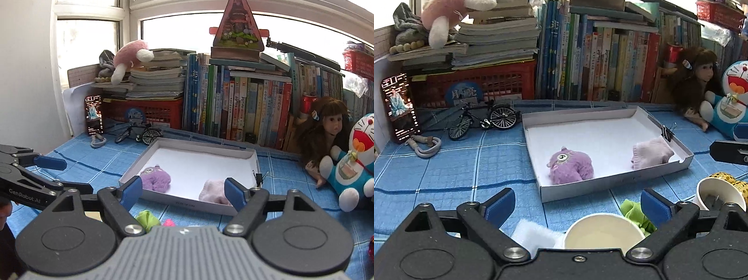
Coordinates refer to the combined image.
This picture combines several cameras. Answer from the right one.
Need depth of the purple plush @ (571, 166) from the camera. Tell me briefly. -> Estimated at 33.4 centimetres.
Tell me how far into the scene the Doraemon plush @ (745, 95) sits, measured from the camera. Tell me briefly. -> I'd say 44.9 centimetres.
Give me the range from the camera to the doll @ (695, 83). Tell me briefly. -> I'd say 56.0 centimetres.
